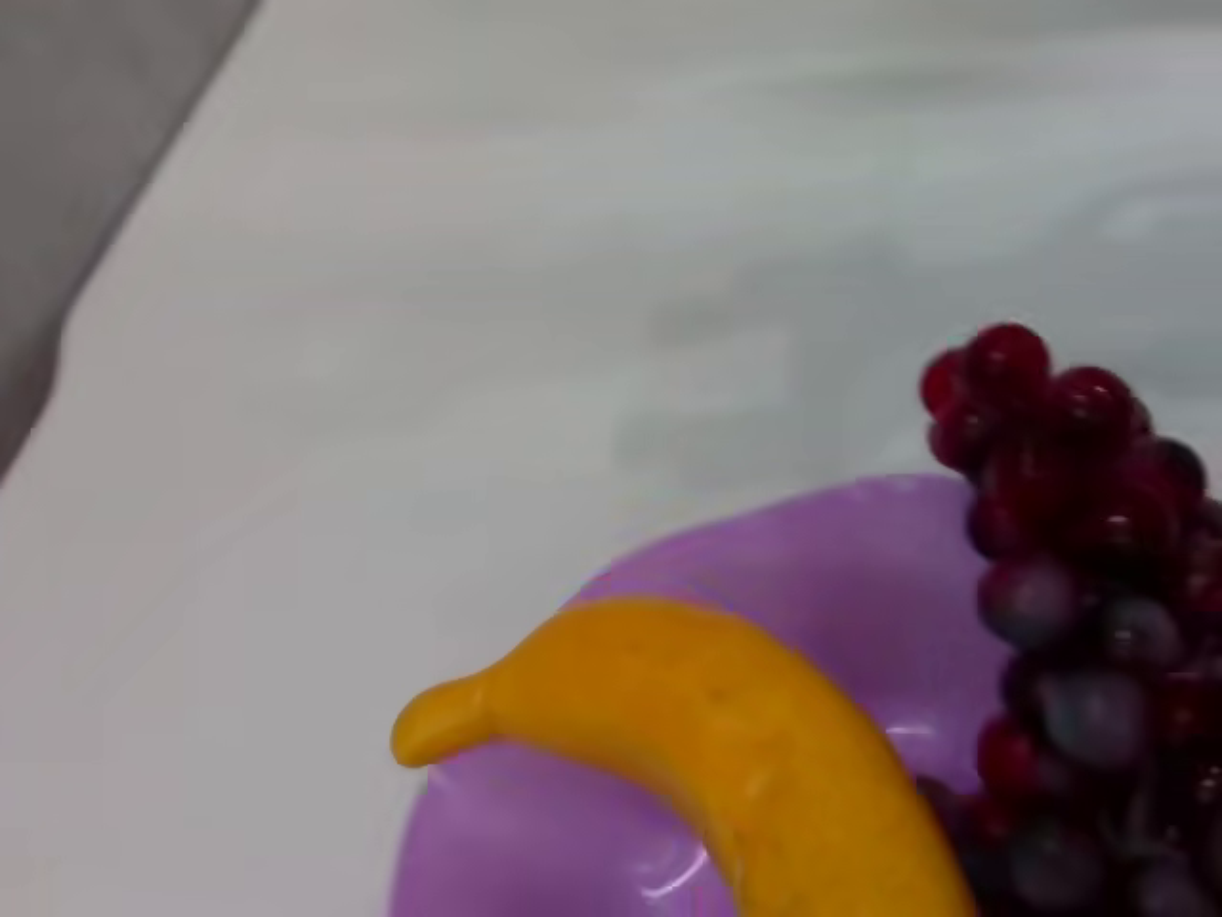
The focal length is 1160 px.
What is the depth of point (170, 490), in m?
0.507
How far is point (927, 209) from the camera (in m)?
0.454
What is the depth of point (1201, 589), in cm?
23.2
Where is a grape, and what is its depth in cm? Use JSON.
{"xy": [1093, 707], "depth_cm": 21.5}
